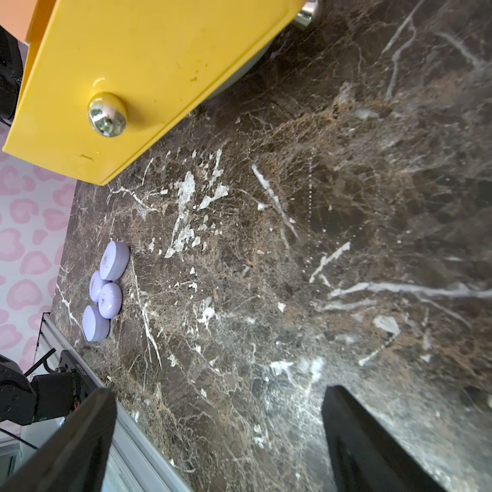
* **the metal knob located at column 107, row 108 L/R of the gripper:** Left.
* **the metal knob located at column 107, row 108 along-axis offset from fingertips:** 11 cm.
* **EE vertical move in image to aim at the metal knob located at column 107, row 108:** Up.
